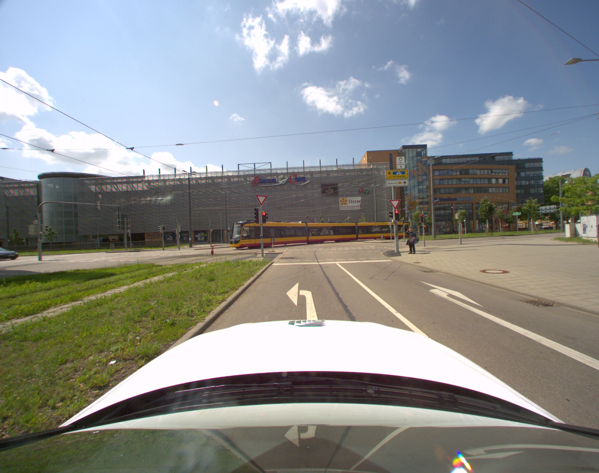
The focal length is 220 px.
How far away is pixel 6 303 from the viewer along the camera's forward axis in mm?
5408

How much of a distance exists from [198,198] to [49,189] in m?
48.3

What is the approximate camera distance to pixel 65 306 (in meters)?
5.10

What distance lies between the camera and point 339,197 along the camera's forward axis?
234 ft

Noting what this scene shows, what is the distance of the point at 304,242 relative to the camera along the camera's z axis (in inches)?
1384

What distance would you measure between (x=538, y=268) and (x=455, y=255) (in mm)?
4877

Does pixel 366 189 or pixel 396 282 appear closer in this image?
pixel 396 282

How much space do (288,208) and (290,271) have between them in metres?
63.2

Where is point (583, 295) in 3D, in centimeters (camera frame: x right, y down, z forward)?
(606, 128, 486)

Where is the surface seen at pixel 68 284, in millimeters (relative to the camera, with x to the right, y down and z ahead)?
(-8053, 1669, 7693)

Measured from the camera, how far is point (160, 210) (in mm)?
73170

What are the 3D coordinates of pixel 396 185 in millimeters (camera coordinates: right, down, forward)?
(6980, -3676, 16822)

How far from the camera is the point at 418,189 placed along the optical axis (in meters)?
74.4

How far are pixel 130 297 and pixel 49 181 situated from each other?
106252 millimetres

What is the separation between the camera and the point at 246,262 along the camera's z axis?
477 inches

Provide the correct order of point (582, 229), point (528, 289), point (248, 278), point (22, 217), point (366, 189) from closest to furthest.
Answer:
point (528, 289), point (248, 278), point (582, 229), point (366, 189), point (22, 217)

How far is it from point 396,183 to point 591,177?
19.0 meters

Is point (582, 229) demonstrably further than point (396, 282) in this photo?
Yes

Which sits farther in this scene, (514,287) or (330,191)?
(330,191)

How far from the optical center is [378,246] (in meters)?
24.9

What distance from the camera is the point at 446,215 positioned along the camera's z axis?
76.4 m

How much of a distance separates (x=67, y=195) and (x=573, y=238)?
11598cm

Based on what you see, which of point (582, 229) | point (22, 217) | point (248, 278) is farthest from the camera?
point (22, 217)
